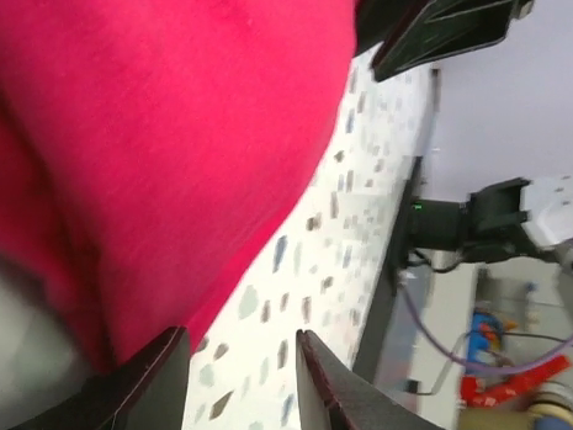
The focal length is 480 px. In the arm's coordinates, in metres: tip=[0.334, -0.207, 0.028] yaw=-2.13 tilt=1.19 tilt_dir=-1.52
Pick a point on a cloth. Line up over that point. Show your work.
Cloth: pixel (117, 118)
Spot straight below the gripper: (193, 326)
Error right in the picture ≈ -0.050 m
Error up in the picture ≈ 0.064 m
Picture right, in the arm's axes = (cos(yaw), sin(yaw)) = (cos(-2.13), sin(-2.13)) = (-0.531, -0.848)
Picture up, in the arm's axes = (-sin(yaw), cos(yaw)) = (0.848, -0.531)
Move = error right * picture right + error up * picture up = -0.050 * (-0.531, -0.848) + 0.064 * (0.848, -0.531) = (0.081, 0.008) m
Target = tip + move = (0.334, -0.207) + (0.081, 0.008) = (0.415, -0.199) m
Length of the move = sqrt(0.081^2 + 0.008^2) = 0.081 m
Lined up before moving (within 0.02 m)? 0.081 >= 0.02, so no
